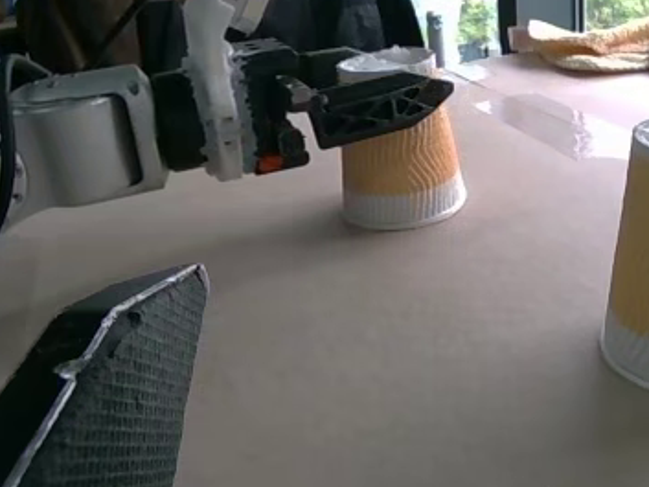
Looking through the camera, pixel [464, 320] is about 30.8 centimeters away.
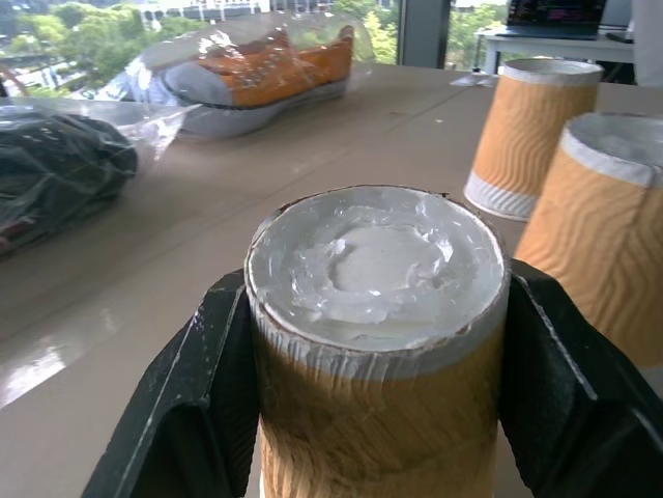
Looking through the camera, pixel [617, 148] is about 12.9 centimeters away.
